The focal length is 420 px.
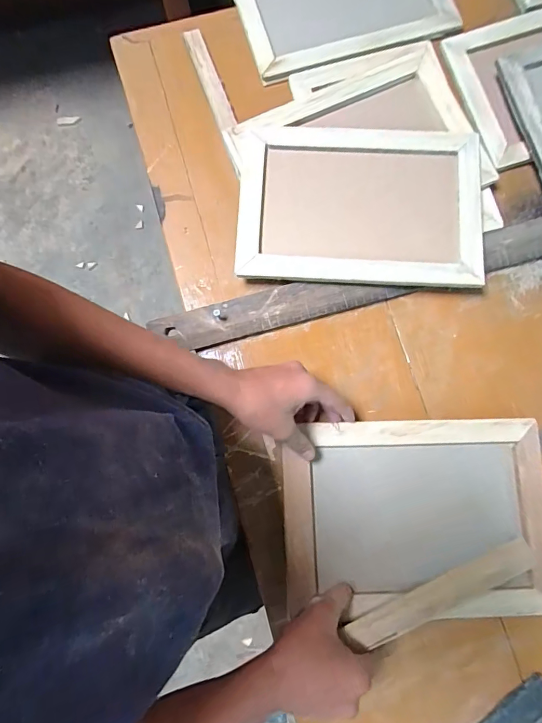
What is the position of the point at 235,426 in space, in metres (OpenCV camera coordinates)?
(-0.042, 0.077, 0.496)

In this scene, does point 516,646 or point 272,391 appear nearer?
point 272,391

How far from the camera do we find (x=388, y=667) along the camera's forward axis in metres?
0.455

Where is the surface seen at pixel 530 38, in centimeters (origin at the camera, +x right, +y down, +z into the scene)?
(35.1, -43.7, 56.2)

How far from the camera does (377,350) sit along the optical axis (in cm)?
51.4

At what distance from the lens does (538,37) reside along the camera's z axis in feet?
1.840

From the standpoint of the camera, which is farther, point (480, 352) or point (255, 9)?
point (255, 9)

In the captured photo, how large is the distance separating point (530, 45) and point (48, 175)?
1.426 metres

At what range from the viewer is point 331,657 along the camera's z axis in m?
0.371

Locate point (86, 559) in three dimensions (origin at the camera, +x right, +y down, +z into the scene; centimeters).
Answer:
(-8.4, 9.0, 19.0)

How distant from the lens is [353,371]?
1.661 feet

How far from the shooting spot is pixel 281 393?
0.406m

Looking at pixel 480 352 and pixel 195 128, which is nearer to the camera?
pixel 480 352

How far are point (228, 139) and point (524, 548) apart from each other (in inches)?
23.08

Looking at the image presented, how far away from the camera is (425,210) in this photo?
20.57 inches

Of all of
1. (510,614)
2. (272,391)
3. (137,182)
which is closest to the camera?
(272,391)

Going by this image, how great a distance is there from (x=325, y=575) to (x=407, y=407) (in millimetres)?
214

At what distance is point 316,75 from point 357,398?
0.449 m

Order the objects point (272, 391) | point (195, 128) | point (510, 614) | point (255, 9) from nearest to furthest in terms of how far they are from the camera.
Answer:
point (272, 391)
point (510, 614)
point (195, 128)
point (255, 9)

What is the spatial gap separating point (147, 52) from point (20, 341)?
531mm

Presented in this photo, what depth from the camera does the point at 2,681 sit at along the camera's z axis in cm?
14.8

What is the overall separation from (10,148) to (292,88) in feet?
4.529

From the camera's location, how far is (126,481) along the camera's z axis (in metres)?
0.240
